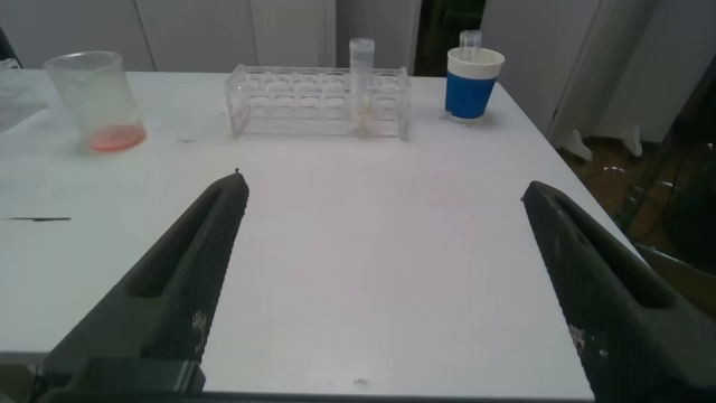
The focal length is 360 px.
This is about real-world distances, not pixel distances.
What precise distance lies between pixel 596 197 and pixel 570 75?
20.53 inches

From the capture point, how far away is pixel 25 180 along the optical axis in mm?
413

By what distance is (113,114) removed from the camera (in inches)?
17.28

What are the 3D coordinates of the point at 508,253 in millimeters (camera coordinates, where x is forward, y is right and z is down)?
(336, 142, 45)

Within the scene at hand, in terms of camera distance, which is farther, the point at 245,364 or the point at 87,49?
the point at 87,49

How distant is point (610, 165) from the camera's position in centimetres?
171.9

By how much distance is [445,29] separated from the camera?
8.382ft

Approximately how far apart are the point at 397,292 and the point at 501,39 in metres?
1.49

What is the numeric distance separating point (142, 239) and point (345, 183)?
0.698 feet

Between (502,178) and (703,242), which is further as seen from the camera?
(703,242)

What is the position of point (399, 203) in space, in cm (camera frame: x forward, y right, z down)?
(39.1, 4.8, -0.2)

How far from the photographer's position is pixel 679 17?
151.3cm

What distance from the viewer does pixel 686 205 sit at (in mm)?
1280

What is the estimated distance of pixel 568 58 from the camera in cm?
143.7

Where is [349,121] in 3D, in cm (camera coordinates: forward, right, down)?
(50.5, -0.8, -11.6)

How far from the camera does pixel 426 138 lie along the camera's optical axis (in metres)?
0.50

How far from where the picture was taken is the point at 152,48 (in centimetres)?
135.5

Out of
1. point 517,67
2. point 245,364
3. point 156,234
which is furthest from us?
point 517,67

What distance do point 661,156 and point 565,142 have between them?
819 mm

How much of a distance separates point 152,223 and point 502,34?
4.997 ft

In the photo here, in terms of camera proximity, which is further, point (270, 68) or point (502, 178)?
point (270, 68)

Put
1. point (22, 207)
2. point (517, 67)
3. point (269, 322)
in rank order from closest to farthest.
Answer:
point (269, 322) < point (22, 207) < point (517, 67)

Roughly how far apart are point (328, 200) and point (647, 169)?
1.07 metres
